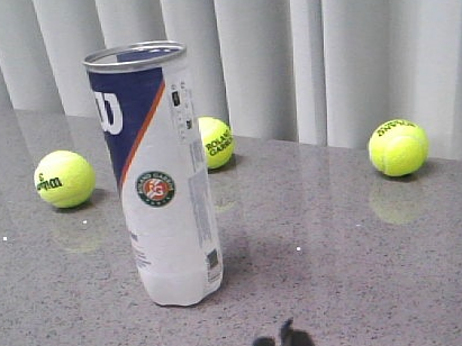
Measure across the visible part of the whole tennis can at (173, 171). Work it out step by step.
Real size ≈ 6.8 cm
Edge pixels: (117, 183), (206, 165)
Size in pixels = √((206 − 117)² + (183 − 165)²) = 91 px
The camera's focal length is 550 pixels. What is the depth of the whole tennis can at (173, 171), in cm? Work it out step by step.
Distance = focal length × real size / size in pixels = 550 × 6.8 / 91 = 41.1 cm
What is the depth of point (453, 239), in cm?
53.6
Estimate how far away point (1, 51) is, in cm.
103.1
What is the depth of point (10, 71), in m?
1.05
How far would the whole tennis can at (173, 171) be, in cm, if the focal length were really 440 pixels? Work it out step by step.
Distance = focal length × real size / size in pixels = 440 × 6.8 / 91 = 32.9 cm
